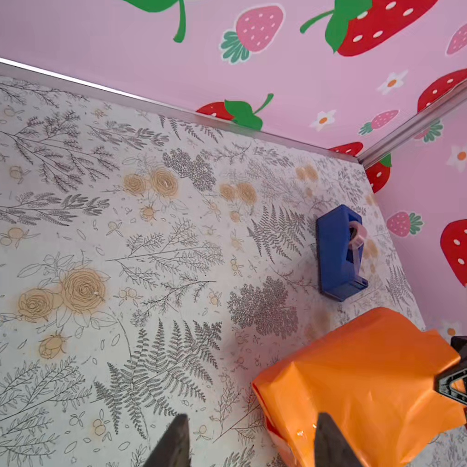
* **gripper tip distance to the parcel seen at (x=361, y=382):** 0.251 m
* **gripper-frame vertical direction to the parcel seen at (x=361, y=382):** down
